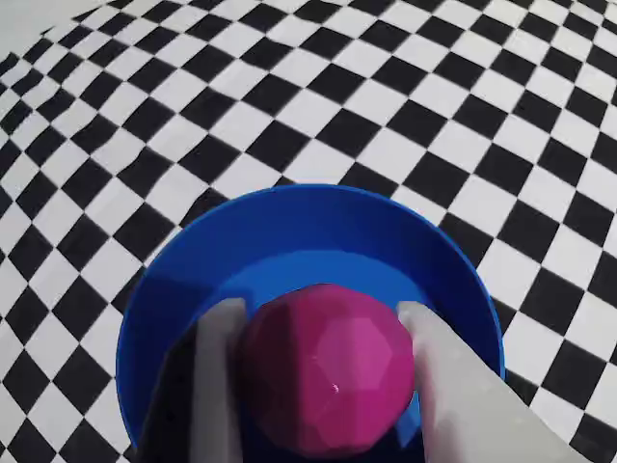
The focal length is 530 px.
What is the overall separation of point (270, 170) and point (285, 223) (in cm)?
4.3

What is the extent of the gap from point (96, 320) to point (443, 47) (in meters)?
0.20

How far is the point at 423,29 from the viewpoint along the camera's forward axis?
248 millimetres

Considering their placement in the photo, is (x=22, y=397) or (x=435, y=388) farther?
(x=22, y=397)

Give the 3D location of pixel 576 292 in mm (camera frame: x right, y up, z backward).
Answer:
(84, -24, -176)

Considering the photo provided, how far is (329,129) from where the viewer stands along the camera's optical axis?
0.22m

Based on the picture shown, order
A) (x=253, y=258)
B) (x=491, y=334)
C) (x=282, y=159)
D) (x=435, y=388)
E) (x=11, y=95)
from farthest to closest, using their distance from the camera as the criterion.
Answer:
(x=11, y=95) > (x=282, y=159) > (x=253, y=258) > (x=491, y=334) > (x=435, y=388)

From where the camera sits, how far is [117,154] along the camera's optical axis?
0.21 metres

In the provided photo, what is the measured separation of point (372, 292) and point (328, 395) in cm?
9.3

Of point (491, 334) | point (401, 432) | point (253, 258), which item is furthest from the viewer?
point (253, 258)

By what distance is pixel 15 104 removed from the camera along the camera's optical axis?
0.24 metres

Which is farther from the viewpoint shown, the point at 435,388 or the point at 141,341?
the point at 141,341

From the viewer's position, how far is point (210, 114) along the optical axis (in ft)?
0.73

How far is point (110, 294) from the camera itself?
0.18 m

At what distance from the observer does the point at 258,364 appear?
93mm

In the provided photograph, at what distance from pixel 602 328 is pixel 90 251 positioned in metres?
0.20

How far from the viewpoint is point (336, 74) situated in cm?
23.2

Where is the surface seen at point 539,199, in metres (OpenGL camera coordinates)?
(0.076, 0.011, -0.196)

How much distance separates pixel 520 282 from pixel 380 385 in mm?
107

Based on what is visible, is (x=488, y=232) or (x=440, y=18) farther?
(x=440, y=18)

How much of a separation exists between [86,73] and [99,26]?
1.77 inches

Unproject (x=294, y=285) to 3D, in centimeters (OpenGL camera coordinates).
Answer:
(-1.8, -2.0, -18.0)

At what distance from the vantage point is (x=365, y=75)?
0.760ft
